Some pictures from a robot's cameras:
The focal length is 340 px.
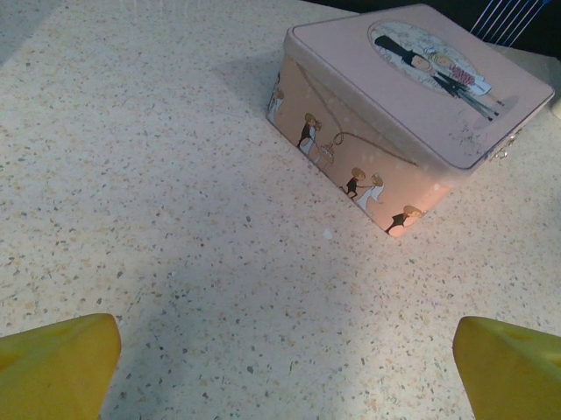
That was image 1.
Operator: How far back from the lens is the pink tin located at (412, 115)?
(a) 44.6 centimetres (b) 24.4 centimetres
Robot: (b) 24.4 centimetres
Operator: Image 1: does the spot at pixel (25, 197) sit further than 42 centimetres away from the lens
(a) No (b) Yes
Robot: (a) No
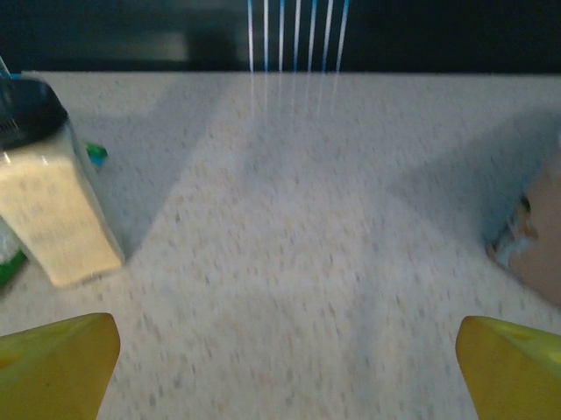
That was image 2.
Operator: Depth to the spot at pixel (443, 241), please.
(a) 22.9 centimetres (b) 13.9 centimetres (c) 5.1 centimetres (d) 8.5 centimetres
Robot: (a) 22.9 centimetres
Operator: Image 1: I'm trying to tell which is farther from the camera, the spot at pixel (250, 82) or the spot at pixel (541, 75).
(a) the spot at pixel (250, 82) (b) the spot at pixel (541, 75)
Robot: (b) the spot at pixel (541, 75)
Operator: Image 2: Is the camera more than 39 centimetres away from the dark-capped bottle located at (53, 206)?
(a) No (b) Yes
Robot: (a) No
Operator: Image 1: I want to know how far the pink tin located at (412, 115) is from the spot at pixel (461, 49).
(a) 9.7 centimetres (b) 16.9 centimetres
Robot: (b) 16.9 centimetres
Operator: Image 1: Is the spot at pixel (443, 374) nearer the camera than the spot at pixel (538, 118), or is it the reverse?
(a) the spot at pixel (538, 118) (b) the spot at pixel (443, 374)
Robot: (b) the spot at pixel (443, 374)
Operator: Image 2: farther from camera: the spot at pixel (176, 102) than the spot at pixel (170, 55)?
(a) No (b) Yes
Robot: (a) No
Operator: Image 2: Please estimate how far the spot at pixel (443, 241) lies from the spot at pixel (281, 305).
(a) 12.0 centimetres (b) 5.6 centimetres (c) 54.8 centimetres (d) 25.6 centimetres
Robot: (a) 12.0 centimetres
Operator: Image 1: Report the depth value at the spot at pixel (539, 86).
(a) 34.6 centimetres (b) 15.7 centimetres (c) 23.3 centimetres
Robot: (a) 34.6 centimetres
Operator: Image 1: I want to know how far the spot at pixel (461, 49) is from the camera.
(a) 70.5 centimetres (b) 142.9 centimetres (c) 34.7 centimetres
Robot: (c) 34.7 centimetres
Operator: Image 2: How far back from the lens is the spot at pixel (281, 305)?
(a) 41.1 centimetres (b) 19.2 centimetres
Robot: (b) 19.2 centimetres
